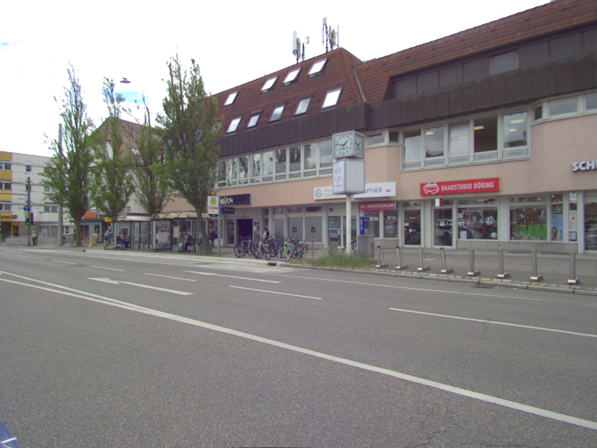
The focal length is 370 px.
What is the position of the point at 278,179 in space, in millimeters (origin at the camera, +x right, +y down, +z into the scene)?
(-1468, -3046, 26129)

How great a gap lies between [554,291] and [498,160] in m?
10.6

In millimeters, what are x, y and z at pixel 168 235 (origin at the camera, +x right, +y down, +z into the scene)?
(-9764, 810, 27238)

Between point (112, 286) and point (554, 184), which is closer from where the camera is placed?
point (112, 286)

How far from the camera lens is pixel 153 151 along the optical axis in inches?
1073

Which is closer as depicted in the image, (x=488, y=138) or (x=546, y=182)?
(x=546, y=182)

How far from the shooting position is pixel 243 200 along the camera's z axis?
90.8ft

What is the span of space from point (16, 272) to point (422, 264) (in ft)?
48.9

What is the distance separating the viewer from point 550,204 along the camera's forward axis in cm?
1815

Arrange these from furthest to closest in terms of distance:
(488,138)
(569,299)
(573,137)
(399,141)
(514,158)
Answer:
1. (488,138)
2. (399,141)
3. (514,158)
4. (573,137)
5. (569,299)

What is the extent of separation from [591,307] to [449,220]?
46.1 feet

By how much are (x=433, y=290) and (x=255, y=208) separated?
20194mm

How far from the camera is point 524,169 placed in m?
18.1

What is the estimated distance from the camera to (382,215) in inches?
882

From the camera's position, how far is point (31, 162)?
63106mm

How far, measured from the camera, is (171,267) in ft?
49.1

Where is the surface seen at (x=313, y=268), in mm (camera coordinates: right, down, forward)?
(603, 1757, 15241)

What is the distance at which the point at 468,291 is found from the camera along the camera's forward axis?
9413 mm

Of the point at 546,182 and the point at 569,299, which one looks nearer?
the point at 569,299

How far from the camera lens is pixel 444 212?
921 inches

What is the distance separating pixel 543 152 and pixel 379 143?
32.6 ft

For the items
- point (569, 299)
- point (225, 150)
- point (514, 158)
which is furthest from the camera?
point (225, 150)

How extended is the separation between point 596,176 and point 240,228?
1127 inches
